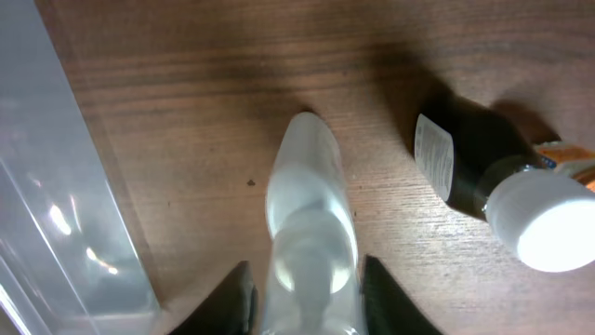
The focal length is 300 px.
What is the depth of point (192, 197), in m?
0.226
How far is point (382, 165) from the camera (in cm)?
20.7
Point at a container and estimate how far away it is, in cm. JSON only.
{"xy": [77, 291], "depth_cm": 27.3}
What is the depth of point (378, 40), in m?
0.176
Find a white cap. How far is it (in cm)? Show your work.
Location: (540, 210)
Edge pixels: (540, 170), (540, 270)
Apparent span = 270 - 170 = 100 px
Real span ≈ 3.3 cm
Depth = focal length * real span / apparent span = 300 * 3.3 / 100 = 9.9 cm
